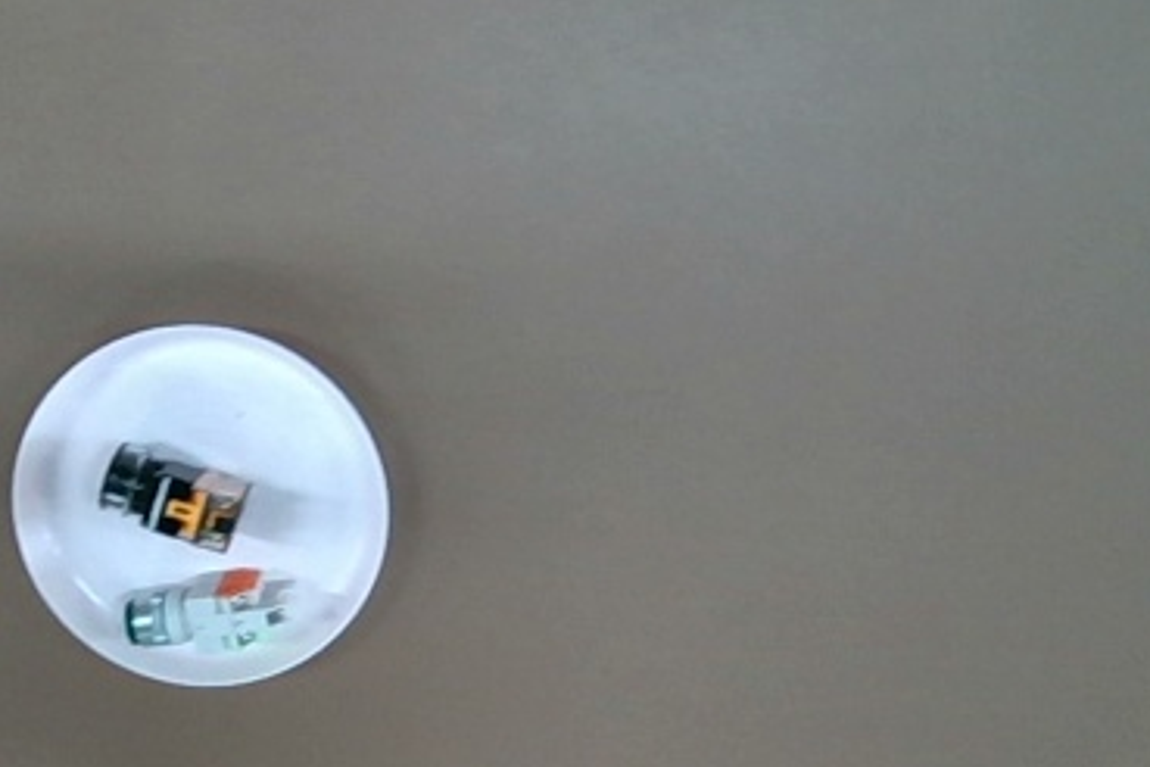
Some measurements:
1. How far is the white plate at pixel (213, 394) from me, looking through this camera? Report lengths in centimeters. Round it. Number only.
59
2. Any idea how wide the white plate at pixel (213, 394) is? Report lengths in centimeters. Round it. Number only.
18
